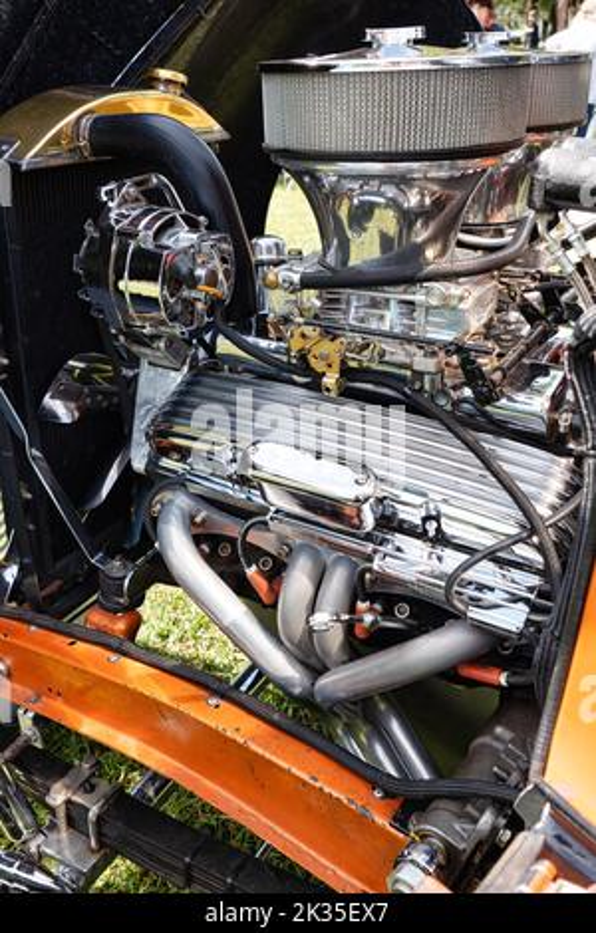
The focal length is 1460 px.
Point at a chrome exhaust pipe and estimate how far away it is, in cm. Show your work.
Location: (223, 596)
Endpoints: (161, 507), (304, 699)
Apparent span = sqrt((304 - 161)^2 + (699 - 507)^2) = 239 px
Physical span: about 27.0 cm
Distance = focal length * physical span / apparent span = 1460 * 27.0 / 239 = 164.9 cm
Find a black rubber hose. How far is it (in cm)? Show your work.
Location: (436, 415)
Endpoints: (217, 312), (559, 562)
Apparent span = sqrt((559 - 217)^2 + (562 - 312)^2) = 424 px
Physical span: about 46.1 cm
Distance = focal length * physical span / apparent span = 1460 * 46.1 / 424 = 158.7 cm
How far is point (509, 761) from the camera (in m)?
1.465
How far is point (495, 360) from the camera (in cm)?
156.6
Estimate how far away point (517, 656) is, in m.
1.550
